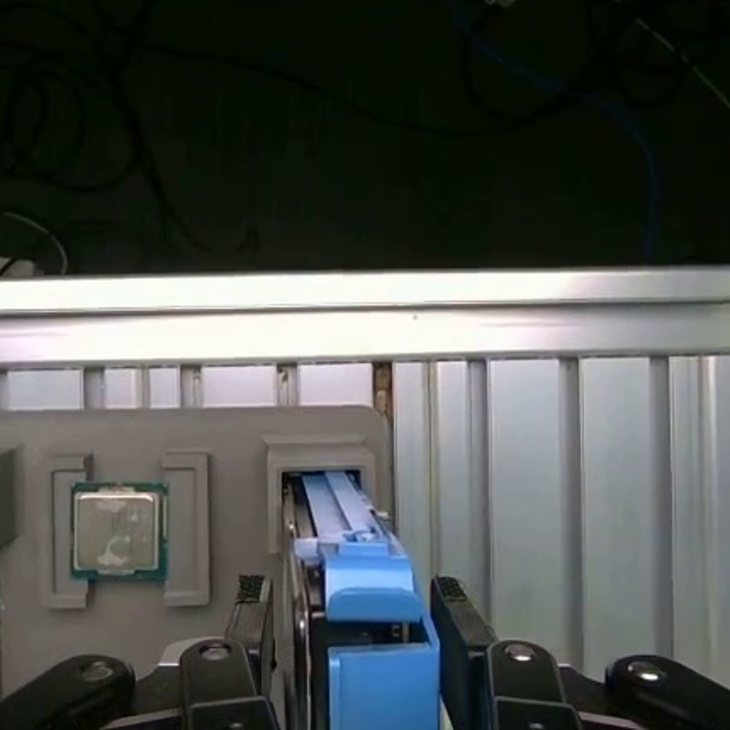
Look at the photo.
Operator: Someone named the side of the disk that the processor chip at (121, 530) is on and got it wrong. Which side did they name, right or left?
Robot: right
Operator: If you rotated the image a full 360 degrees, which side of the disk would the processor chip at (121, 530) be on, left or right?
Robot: left
